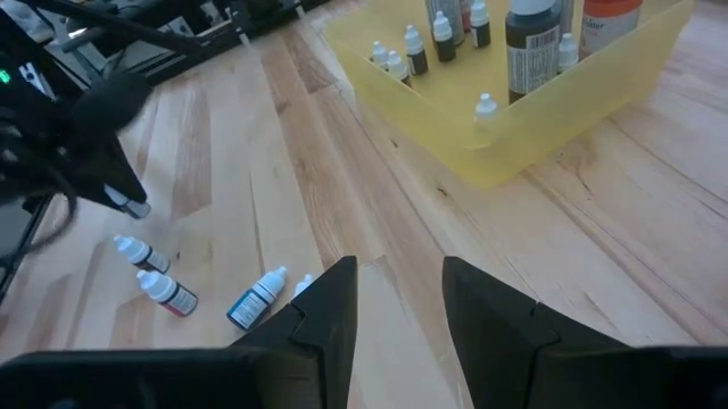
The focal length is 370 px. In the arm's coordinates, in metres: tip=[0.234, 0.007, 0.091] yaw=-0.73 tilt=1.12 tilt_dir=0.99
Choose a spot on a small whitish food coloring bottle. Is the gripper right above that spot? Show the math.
Small whitish food coloring bottle: pixel (145, 257)
Going straight down, the gripper lands at: (449, 384)
Offset right in the image ≈ -0.224 m
Offset up in the image ≈ 0.107 m
Image right, in the arm's axes = (cos(yaw), sin(yaw)) = (cos(-0.73), sin(-0.73)) = (0.745, -0.667)
Image up, in the arm's axes = (-sin(yaw), cos(yaw)) = (0.667, 0.745)
Move = offset right · image right + offset up · image up = -0.224 · (0.745, -0.667) + 0.107 · (0.667, 0.745) = (-0.096, 0.229) m
Target = tip + move = (0.234, 0.007) + (-0.096, 0.229) = (0.138, 0.236) m
Length of the move = √((-0.096)² + 0.229²) = 0.248 m
Lined up (within 0.02 m)? 0.248 ≥ 0.02, so no
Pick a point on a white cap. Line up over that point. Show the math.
White cap: pixel (440, 24)
Going straight down, the gripper lands at: (449, 384)
Offset right in the image ≈ 0.042 m, ignoring height (the point only appears left of the landing spot because of the viewpoint)
Offset up in the image ≈ 0.318 m
Image right, in the arm's axes = (cos(yaw), sin(yaw)) = (cos(-0.73), sin(-0.73)) = (0.745, -0.667)
Image up, in the arm's axes = (-sin(yaw), cos(yaw)) = (0.667, 0.745)
Move = offset right · image right + offset up · image up = 0.042 · (0.745, -0.667) + 0.318 · (0.667, 0.745) = (0.243, 0.209) m
Target = tip + move = (0.234, 0.007) + (0.243, 0.209) = (0.477, 0.216) m
Length of the move = √(0.243² + 0.209²) = 0.321 m
Lined up already (within 0.02 m)? 0.321 ≥ 0.02, so no
